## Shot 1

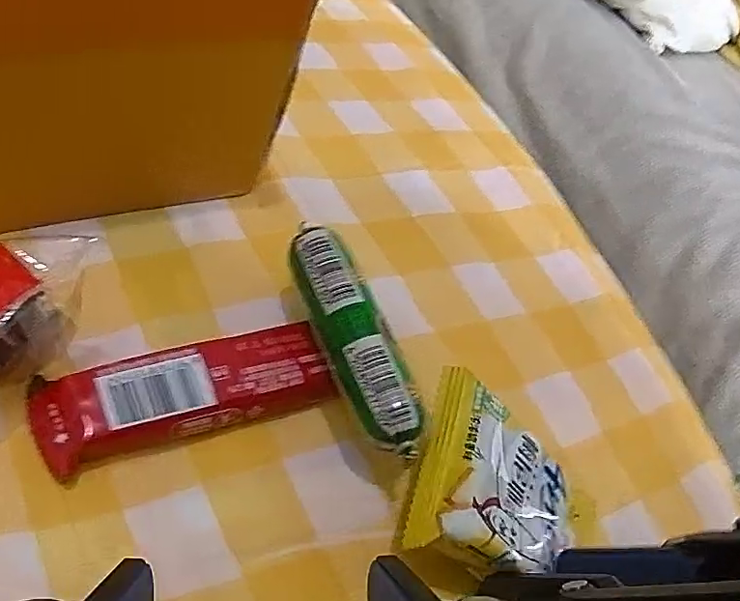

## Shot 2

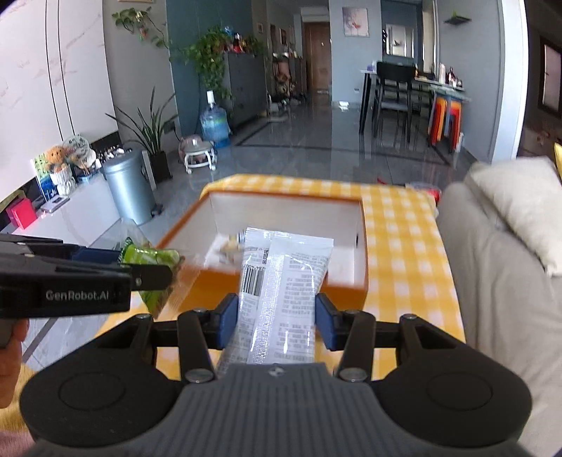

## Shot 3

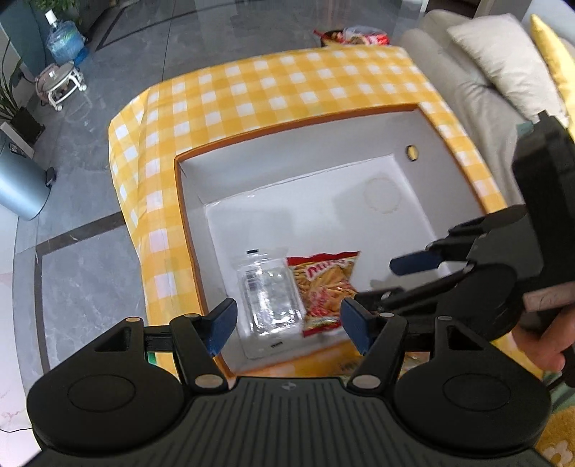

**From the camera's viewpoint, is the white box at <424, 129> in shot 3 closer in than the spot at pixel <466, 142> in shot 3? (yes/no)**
yes

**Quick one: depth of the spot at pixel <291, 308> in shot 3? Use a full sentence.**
The z-distance from the camera to the spot at pixel <291, 308> in shot 3 is 286 mm.

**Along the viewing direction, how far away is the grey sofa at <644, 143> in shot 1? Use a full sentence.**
Measured from the camera, the grey sofa at <644, 143> in shot 1 is 559 mm away.

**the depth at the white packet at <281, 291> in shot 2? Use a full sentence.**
The white packet at <281, 291> in shot 2 appears at a camera distance of 141 mm.

